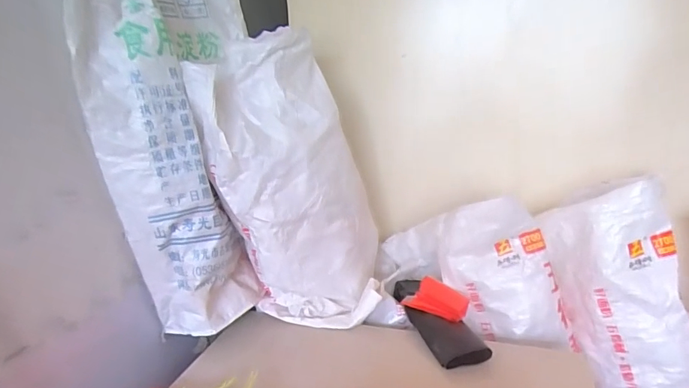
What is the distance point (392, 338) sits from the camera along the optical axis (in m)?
0.95

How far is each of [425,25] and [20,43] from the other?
0.94 m

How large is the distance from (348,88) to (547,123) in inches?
23.37

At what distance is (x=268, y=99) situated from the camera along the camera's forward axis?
961 millimetres

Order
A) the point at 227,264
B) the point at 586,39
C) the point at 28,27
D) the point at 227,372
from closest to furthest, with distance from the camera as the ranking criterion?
the point at 28,27, the point at 227,372, the point at 227,264, the point at 586,39

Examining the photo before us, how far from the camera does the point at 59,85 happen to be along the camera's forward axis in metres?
0.82

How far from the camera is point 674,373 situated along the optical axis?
38.99 inches

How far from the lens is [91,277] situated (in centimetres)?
86.6

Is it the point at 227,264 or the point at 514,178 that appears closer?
the point at 227,264

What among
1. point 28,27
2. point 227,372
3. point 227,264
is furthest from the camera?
point 227,264

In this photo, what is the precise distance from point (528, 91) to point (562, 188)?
0.30 m

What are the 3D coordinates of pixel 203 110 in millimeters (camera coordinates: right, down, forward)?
(-290, -171, 903)

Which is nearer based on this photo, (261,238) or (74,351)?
(74,351)

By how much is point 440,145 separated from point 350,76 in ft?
1.11

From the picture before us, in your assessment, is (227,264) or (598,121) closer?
(227,264)

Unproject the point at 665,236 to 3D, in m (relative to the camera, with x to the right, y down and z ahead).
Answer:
(0.717, 0.095, 0.984)

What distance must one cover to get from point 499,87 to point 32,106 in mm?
1132

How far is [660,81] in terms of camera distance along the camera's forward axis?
1.17 metres

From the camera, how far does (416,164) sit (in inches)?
52.59

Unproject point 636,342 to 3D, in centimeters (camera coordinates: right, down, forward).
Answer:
(67.6, 34.3, 101.8)

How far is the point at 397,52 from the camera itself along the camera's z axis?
125.9 cm

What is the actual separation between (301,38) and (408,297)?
0.65 meters

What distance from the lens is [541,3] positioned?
119.9cm
